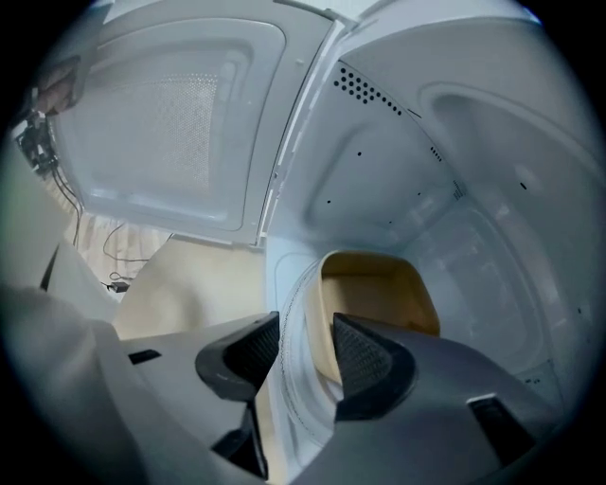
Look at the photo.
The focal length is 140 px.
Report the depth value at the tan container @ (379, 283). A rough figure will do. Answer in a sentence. It's 0.15 m away.
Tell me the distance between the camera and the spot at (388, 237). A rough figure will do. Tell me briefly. Approximately 0.23 m.
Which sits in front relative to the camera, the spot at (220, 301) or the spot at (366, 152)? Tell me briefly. Should be the spot at (366, 152).
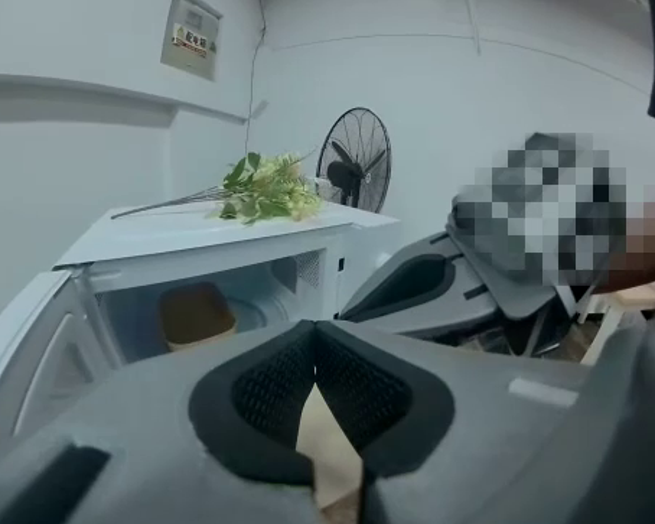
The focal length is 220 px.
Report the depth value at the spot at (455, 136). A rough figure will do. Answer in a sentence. It's 1.25 m away.
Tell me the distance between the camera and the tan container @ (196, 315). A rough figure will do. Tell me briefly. Approximately 0.37 m.
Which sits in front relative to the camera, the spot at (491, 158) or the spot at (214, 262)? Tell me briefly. Should be the spot at (214, 262).
